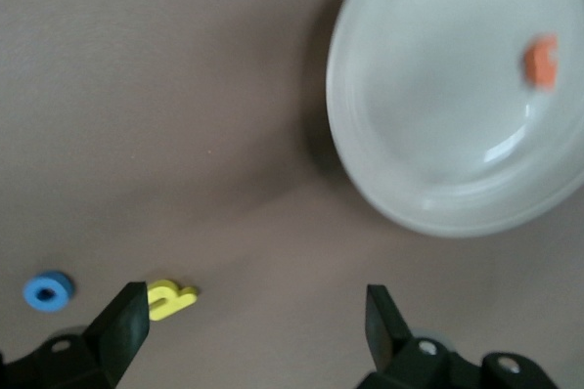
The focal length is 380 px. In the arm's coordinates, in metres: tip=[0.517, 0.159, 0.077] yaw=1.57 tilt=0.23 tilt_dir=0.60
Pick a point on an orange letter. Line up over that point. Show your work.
Orange letter: pixel (539, 62)
Where the gripper would land: (249, 211)
Offset right in the image ≈ 0.177 m
Offset up in the image ≈ 0.091 m
Image right, in the arm's axes = (cos(yaw), sin(yaw)) = (cos(1.57), sin(1.57)) = (0.001, 1.000)
Image up, in the arm's axes = (-sin(yaw), cos(yaw)) = (-1.000, 0.001)
Move = offset right × image right + offset up × image up = 0.177 × (0.001, 1.000) + 0.091 × (-1.000, 0.001) = (-0.091, 0.177) m
New position = tip + move = (0.517, 0.159) + (-0.091, 0.177) = (0.426, 0.336) m
Length of the move = √((-0.091)² + 0.177²) = 0.199 m
Lined up to begin with (within 0.02 m)? 0.199 ≥ 0.02, so no
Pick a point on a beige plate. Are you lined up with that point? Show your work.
Beige plate: pixel (410, 165)
Where the gripper would land: (249, 211)
Offset right in the image ≈ 0.104 m
Offset up in the image ≈ 0.026 m
Image right, in the arm's axes = (cos(yaw), sin(yaw)) = (cos(1.57), sin(1.57)) = (0.001, 1.000)
Image up, in the arm's axes = (-sin(yaw), cos(yaw)) = (-1.000, 0.001)
Move = offset right × image right + offset up × image up = 0.104 × (0.001, 1.000) + 0.026 × (-1.000, 0.001) = (-0.026, 0.104) m
New position = tip + move = (0.517, 0.159) + (-0.026, 0.104) = (0.491, 0.263) m
Length of the move = √((-0.026)² + 0.104²) = 0.107 m
Lined up (within 0.02 m)? 0.107 ≥ 0.02, so no
